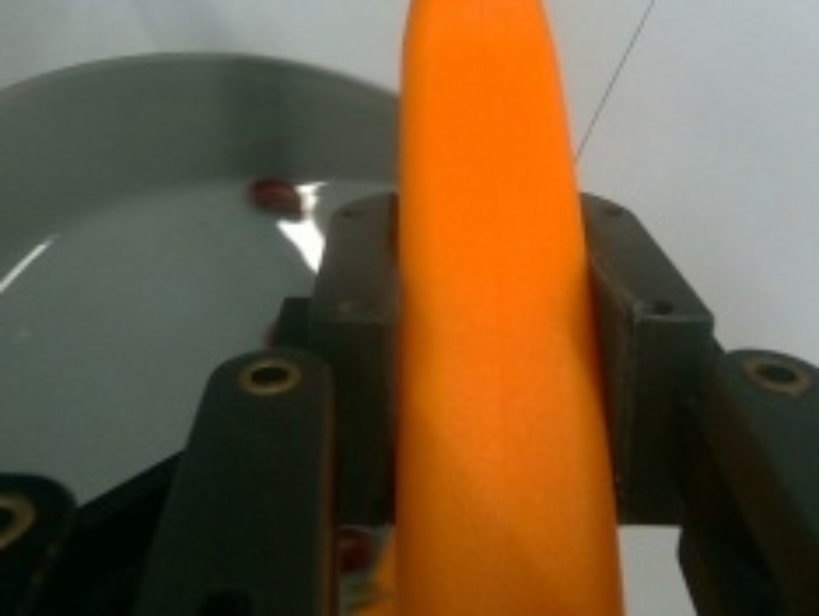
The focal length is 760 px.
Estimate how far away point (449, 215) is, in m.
0.092
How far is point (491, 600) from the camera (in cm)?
7.0
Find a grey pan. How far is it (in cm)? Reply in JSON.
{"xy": [29, 264], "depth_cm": 19.9}
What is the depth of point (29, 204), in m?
0.197
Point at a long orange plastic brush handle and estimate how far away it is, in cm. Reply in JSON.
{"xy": [509, 568], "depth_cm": 7.1}
